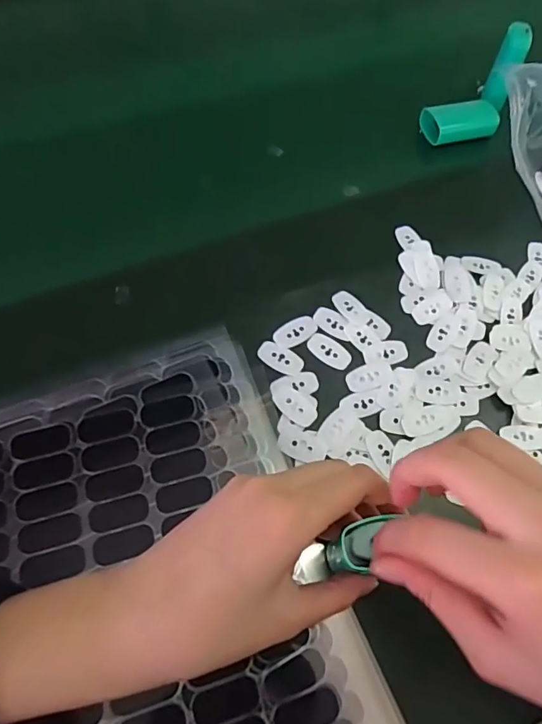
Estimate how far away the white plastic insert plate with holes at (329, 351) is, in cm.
32.6
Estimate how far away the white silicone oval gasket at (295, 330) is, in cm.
32.7
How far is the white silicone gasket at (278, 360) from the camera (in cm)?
31.9
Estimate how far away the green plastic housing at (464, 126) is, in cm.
44.4
